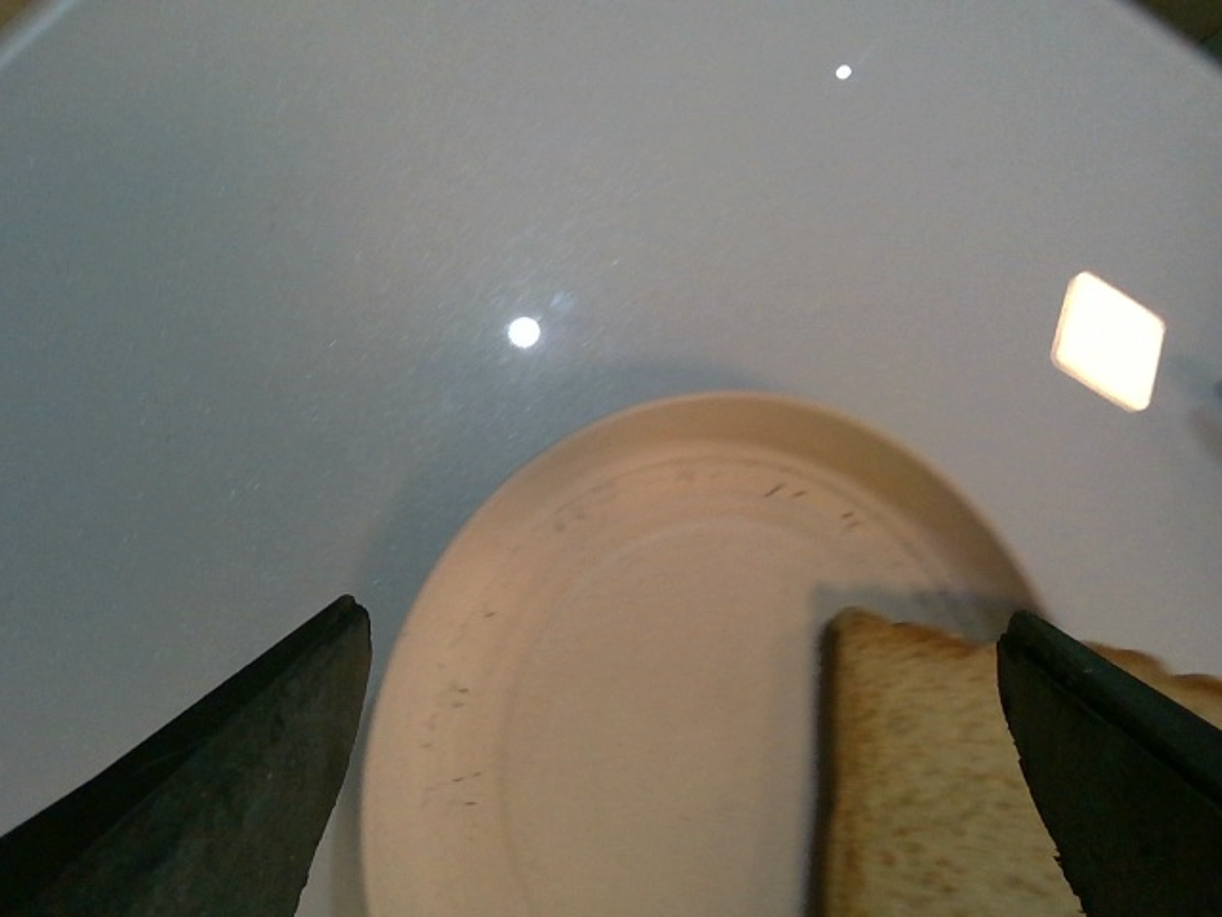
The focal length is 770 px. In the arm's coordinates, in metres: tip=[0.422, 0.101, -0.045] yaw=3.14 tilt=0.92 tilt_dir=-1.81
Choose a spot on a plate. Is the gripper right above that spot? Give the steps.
Plate: pixel (592, 734)
Spot straight below the gripper: (495, 695)
Gap right in the image ≈ 0.029 m
Gap up in the image ≈ -0.009 m
Image right, in the arm's axes = (cos(yaw), sin(yaw)) = (cos(3.14), sin(3.14)) = (-1.000, 0.002)
Image up, in the arm's axes = (-sin(yaw), cos(yaw)) = (-0.002, -1.000)
Move = gap right × image right + gap up × image up = 0.029 × (-1.000, 0.002) + (-0.009) × (-0.002, -1.000) = (-0.029, 0.009) m
Target = tip + move = (0.422, 0.101) + (-0.029, 0.009) = (0.393, 0.110) m
Distance to move = √((-0.029)² + 0.009²) = 0.030 m
Lined up (within 0.02 m)? 0.030 ≥ 0.02, so no
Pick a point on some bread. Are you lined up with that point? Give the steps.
Bread: pixel (936, 831)
Spot straight below the gripper: (495, 695)
Gap right in the image ≈ 0.124 m
Gap up in the image ≈ -0.035 m
Image right, in the arm's axes = (cos(yaw), sin(yaw)) = (cos(3.14), sin(3.14)) = (-1.000, 0.002)
Image up, in the arm's axes = (-sin(yaw), cos(yaw)) = (-0.002, -1.000)
Move = gap right × image right + gap up × image up = 0.124 × (-1.000, 0.002) + (-0.035) × (-0.002, -1.000) = (-0.124, 0.035) m
Target = tip + move = (0.422, 0.101) + (-0.124, 0.035) = (0.298, 0.136) m
Distance to move = √((-0.124)² + 0.035²) = 0.129 m
Lined up (within 0.02 m)? 0.129 ≥ 0.02, so no
